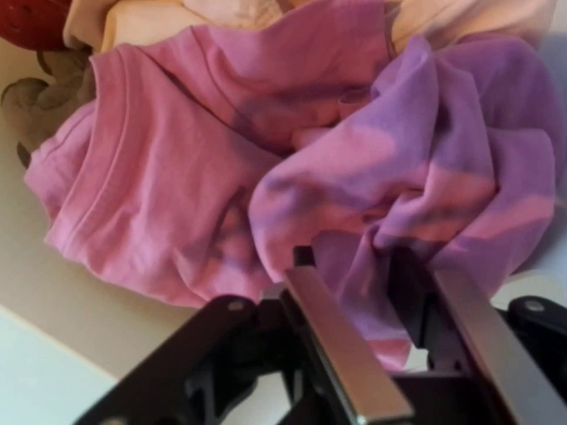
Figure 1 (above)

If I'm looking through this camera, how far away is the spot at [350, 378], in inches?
around 3.2 inches
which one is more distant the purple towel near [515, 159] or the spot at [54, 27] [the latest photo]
the spot at [54, 27]
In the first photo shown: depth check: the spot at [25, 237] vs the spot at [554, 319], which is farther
the spot at [25, 237]
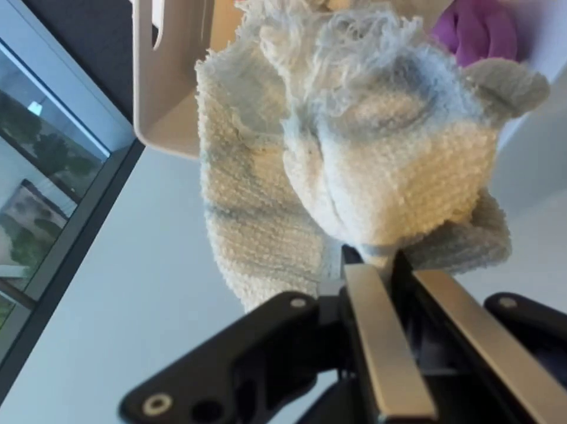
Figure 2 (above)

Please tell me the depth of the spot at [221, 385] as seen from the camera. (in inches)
around 3.4 inches
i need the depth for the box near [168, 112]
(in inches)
around 20.2 inches
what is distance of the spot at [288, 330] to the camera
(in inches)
around 4.2 inches
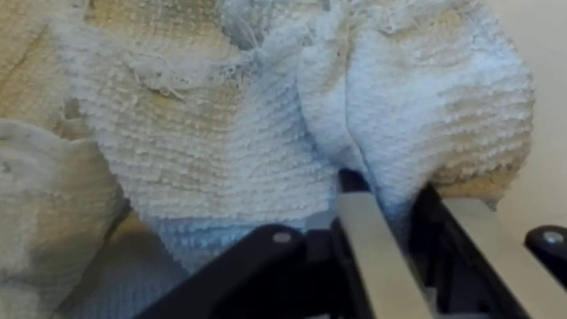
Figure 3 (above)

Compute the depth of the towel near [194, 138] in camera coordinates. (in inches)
around 6.4 inches
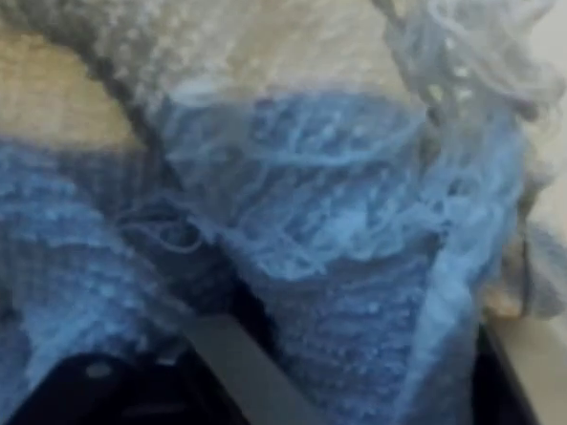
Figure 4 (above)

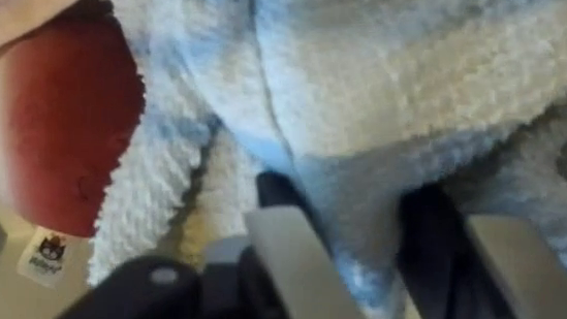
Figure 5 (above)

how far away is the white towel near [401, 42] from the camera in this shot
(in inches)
around 4.9 inches
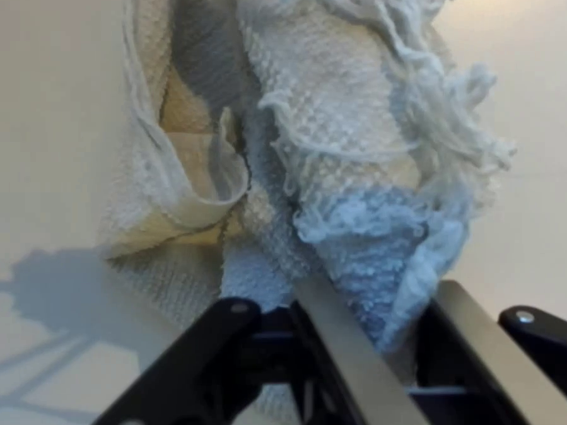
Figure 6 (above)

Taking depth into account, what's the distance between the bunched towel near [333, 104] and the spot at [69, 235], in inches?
around 8.3 inches
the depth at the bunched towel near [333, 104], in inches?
around 4.7 inches
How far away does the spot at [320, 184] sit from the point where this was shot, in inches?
around 4.7 inches
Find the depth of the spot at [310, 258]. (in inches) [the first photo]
around 6.0 inches
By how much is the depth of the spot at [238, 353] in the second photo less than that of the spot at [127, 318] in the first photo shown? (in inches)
6.0 inches
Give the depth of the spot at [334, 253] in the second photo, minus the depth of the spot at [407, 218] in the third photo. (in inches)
1.2 inches
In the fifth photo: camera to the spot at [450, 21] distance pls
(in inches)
around 4.9 inches
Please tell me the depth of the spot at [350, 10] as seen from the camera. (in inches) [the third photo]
around 5.8 inches
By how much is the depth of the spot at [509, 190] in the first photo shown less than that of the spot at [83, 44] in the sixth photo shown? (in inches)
4.4 inches
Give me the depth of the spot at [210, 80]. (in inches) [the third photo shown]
around 6.7 inches
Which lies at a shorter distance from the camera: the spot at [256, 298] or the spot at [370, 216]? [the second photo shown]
the spot at [370, 216]
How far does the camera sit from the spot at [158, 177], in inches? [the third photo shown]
around 6.0 inches
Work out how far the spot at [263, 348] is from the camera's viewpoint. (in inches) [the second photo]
around 3.9 inches
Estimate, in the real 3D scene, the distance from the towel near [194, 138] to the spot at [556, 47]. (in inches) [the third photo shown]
around 7.1 inches
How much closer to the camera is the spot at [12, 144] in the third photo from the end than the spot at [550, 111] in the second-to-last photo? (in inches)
0.9 inches
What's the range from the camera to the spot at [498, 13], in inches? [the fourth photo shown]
around 4.4 inches
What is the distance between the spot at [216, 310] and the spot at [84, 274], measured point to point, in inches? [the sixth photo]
around 7.6 inches
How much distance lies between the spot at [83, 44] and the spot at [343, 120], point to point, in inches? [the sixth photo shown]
around 7.4 inches
